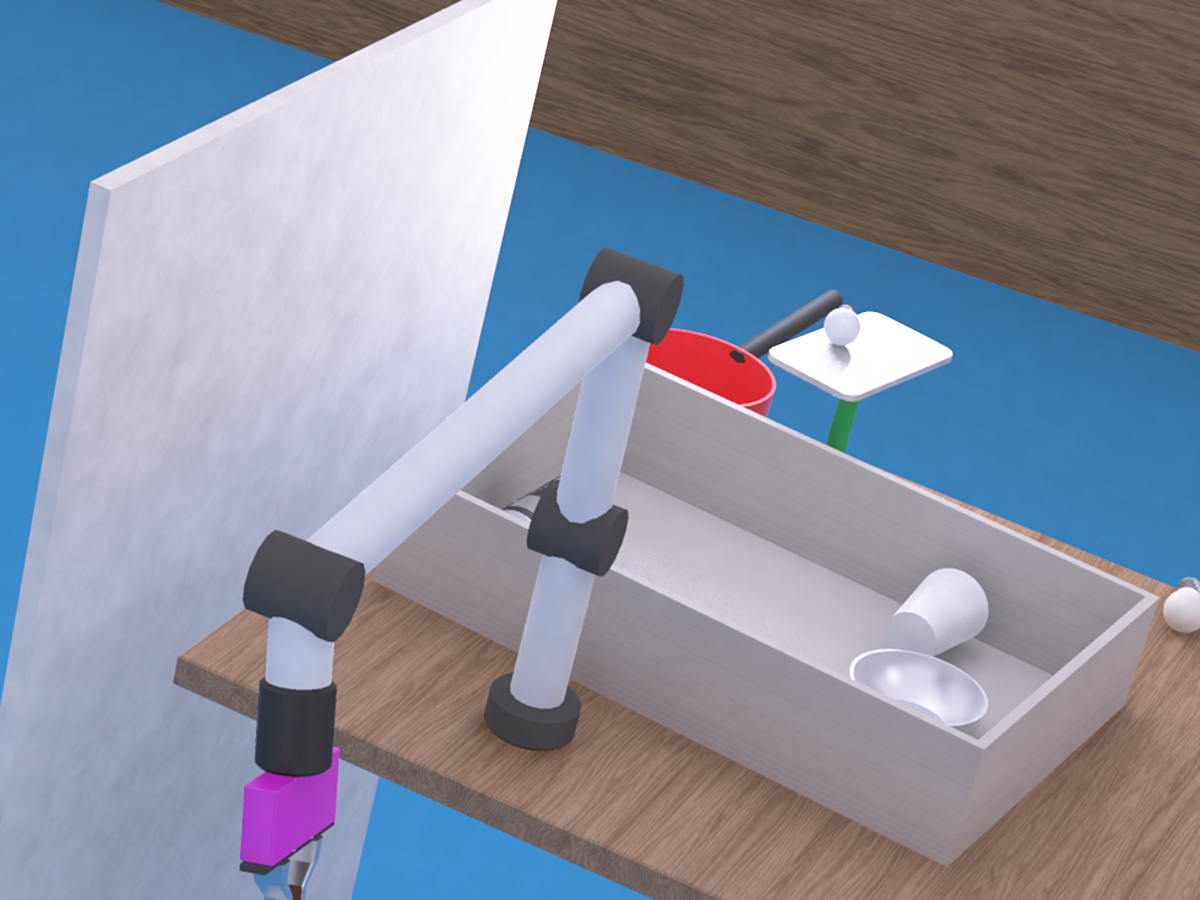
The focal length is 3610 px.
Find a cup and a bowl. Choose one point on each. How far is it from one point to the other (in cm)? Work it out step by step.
Cup: at (939, 614), depth ≈ 335.1 cm
Bowl: at (923, 685), depth ≈ 331.4 cm
Gap in the image plane ≈ 6.6 cm
Depth gap = 335.1 − 331.4 = 3.7 cm
Straight-line distance = √(gap in the image plane² + depth gap²) = √(6.6² + 3.7²) = 7.6 cm
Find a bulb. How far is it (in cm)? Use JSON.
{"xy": [842, 326], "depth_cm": 357.3}
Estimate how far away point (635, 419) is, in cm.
357.7
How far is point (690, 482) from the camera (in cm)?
356.6
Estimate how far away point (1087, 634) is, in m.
3.392
